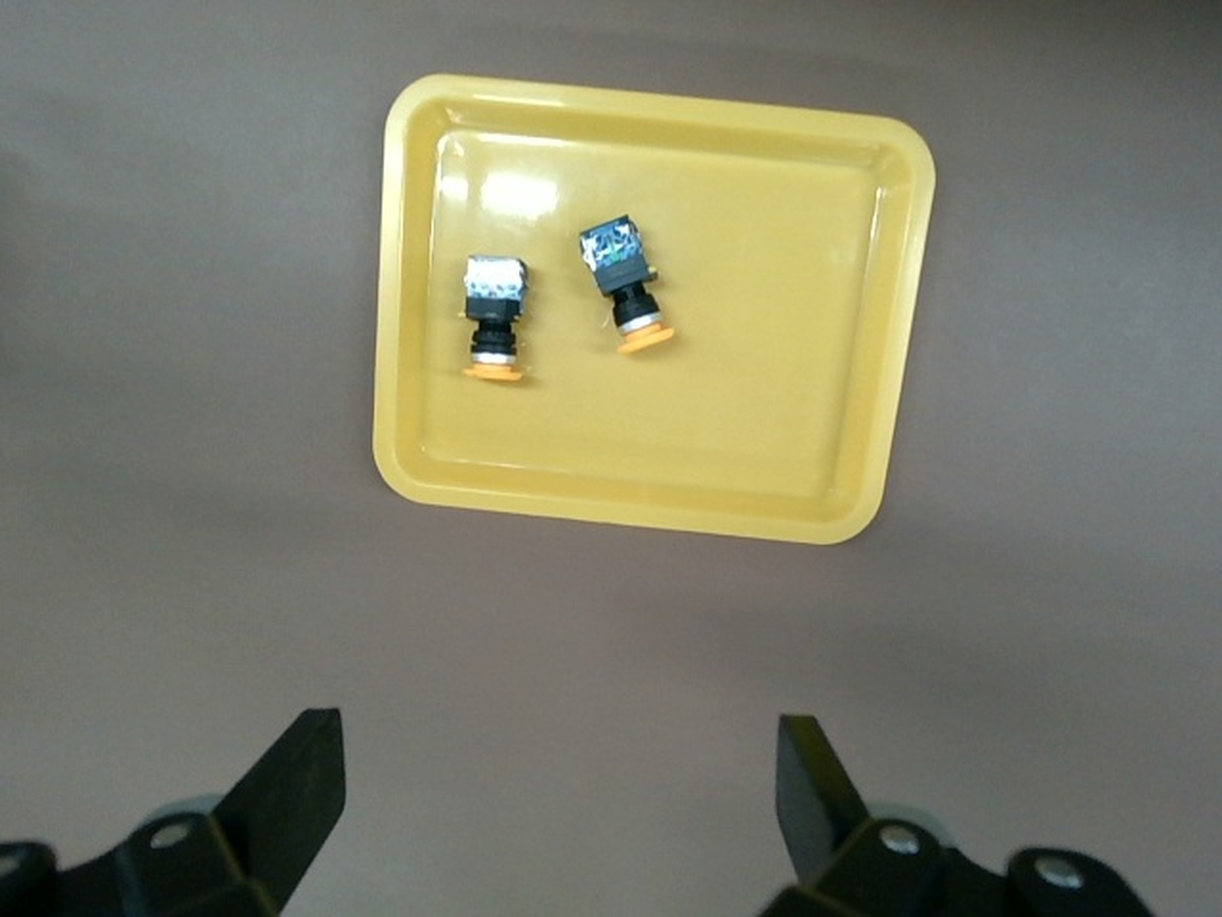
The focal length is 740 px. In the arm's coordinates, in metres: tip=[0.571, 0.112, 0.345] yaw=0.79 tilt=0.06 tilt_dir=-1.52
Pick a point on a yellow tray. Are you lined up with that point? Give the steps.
Yellow tray: pixel (783, 218)
Going straight down, the gripper lands at: (616, 465)
Gap right in the picture ≈ 0.110 m
Gap up in the picture ≈ 0.161 m
Picture right, in the arm's axes = (cos(yaw), sin(yaw)) = (cos(0.79), sin(0.79)) = (0.704, 0.710)
Picture up, in the arm's axes = (-sin(yaw), cos(yaw)) = (-0.710, 0.704)
Move = gap right × picture right + gap up × picture up = 0.110 × (0.704, 0.710) + 0.161 × (-0.710, 0.704) = (-0.037, 0.191) m
Target = tip + move = (0.571, 0.112) + (-0.037, 0.191) = (0.534, 0.303) m
Length of the move = √((-0.037)² + 0.191²) = 0.195 m
Lined up (within 0.02 m)? 0.195 ≥ 0.02, so no
